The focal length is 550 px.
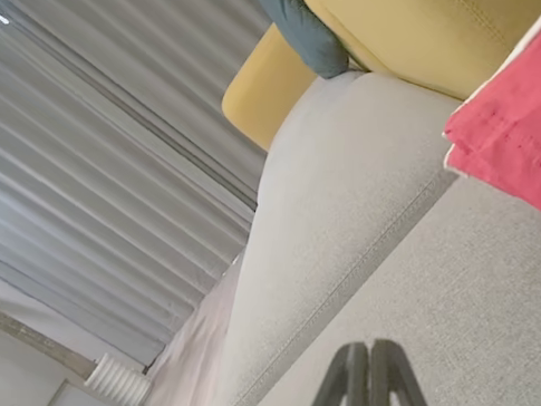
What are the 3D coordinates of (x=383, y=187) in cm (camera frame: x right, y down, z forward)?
(13.8, -1.9, 68.2)

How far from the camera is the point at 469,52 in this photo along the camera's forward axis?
0.588m

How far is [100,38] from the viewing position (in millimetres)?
3840

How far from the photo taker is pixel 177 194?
4044 millimetres

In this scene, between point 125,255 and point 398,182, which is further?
point 125,255

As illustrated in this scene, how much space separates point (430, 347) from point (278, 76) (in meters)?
2.746

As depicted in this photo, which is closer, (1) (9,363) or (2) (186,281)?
(1) (9,363)

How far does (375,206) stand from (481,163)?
17.88 inches

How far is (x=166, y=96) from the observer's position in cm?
389.2

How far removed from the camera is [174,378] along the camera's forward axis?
10.255ft

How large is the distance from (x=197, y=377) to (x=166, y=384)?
2.338ft

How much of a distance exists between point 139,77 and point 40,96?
25.44 inches

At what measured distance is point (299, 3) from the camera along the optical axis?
1835 millimetres

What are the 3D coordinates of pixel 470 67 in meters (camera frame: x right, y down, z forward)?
(0.220, -0.150, 0.619)

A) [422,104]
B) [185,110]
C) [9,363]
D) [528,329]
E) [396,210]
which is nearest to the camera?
[528,329]

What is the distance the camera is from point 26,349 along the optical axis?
3629 millimetres

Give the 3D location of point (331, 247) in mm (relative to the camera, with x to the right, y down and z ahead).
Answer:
(78, 55, 703)

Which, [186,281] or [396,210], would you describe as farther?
[186,281]

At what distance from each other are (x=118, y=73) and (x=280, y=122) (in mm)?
1371

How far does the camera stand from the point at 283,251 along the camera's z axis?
854mm

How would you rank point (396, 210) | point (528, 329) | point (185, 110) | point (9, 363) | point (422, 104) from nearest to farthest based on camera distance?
1. point (528, 329)
2. point (396, 210)
3. point (422, 104)
4. point (9, 363)
5. point (185, 110)

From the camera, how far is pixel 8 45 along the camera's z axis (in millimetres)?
3894

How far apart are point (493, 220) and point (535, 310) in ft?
0.320
